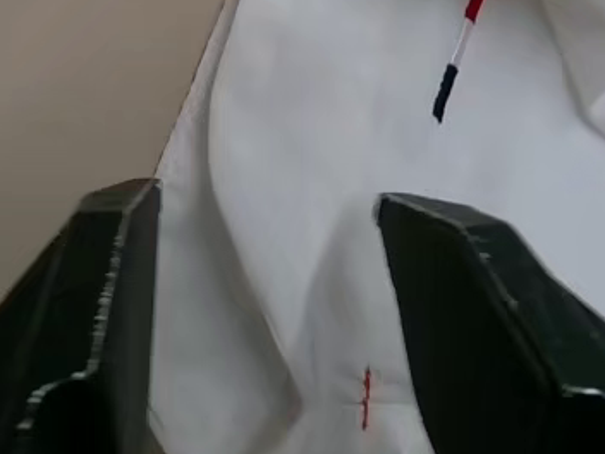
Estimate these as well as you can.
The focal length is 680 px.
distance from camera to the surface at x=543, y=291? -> 7.4 centimeters
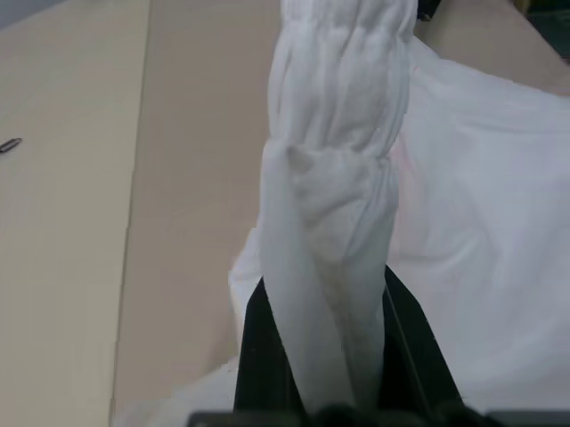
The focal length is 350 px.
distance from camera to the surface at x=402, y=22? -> 6.9 centimeters
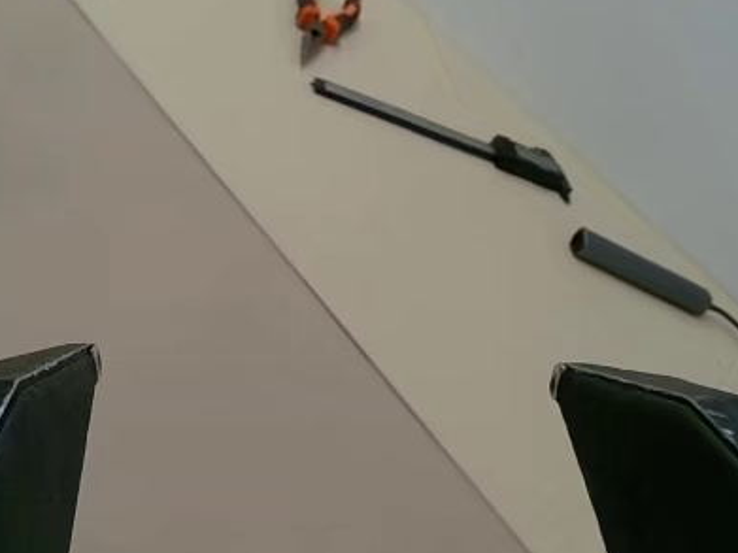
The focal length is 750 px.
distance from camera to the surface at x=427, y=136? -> 58.7 centimeters
